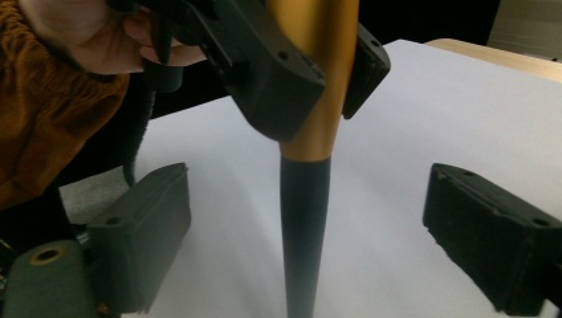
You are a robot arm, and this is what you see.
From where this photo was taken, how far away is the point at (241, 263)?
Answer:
8.8 in
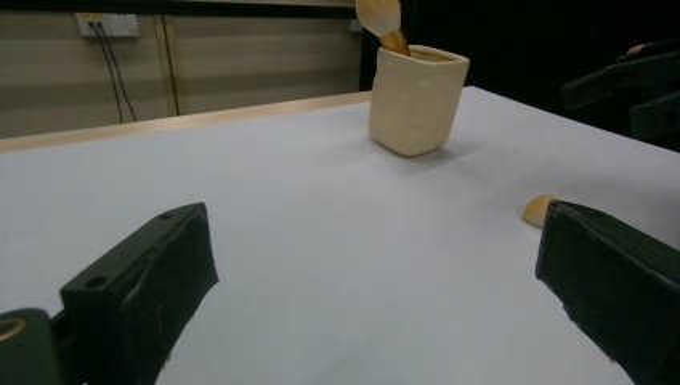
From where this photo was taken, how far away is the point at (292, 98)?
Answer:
69.3 in
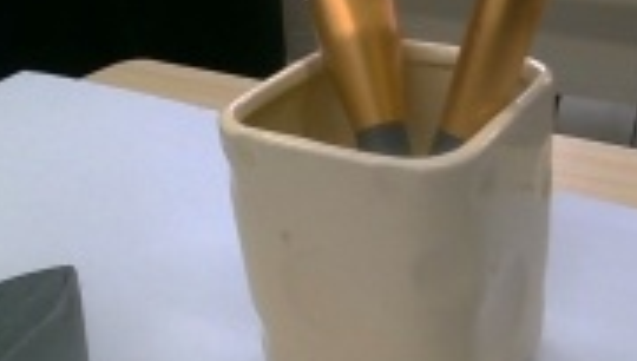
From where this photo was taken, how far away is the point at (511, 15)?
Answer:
8.0 in
